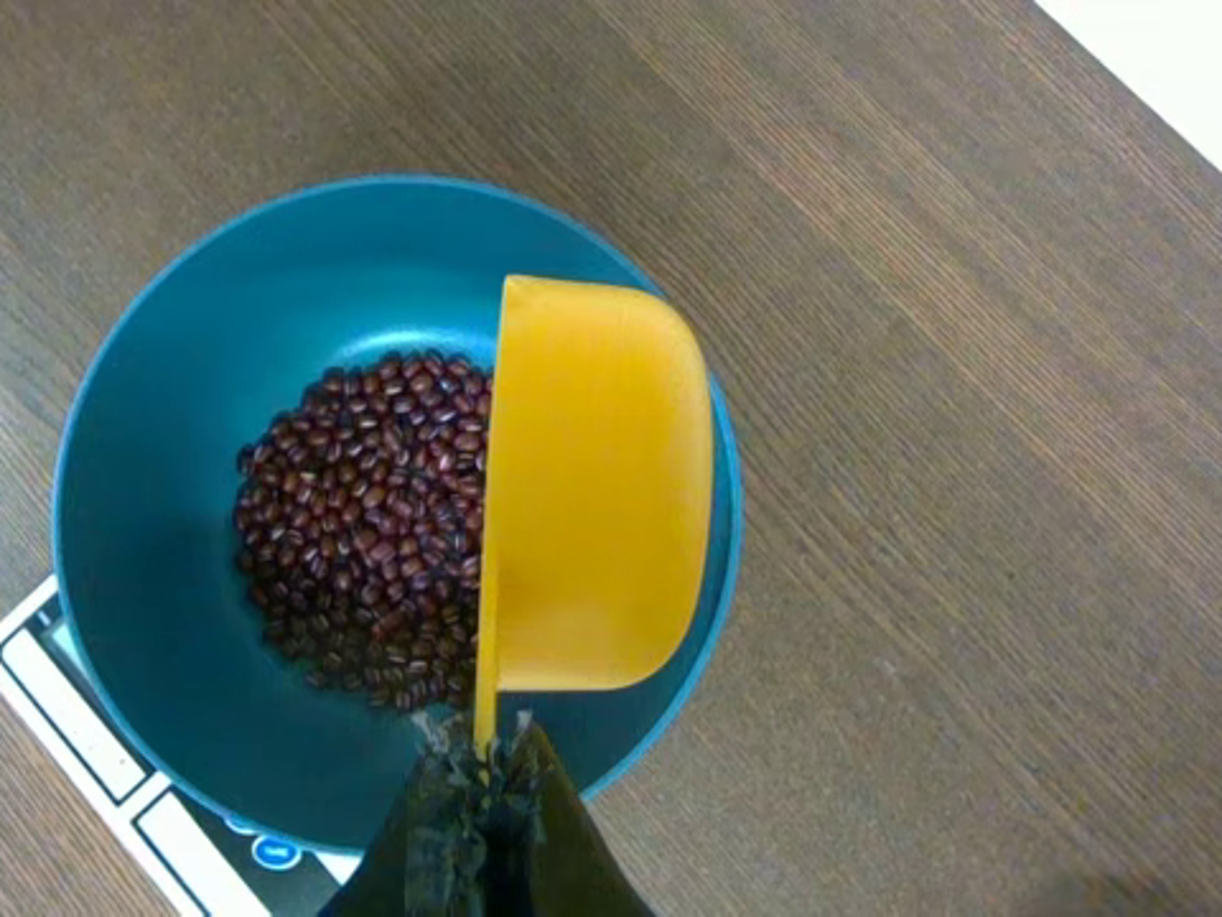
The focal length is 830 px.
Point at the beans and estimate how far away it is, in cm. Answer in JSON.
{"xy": [350, 554], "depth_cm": 25.8}
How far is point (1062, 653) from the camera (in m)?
0.302
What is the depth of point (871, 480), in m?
0.311
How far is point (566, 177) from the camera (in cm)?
32.9
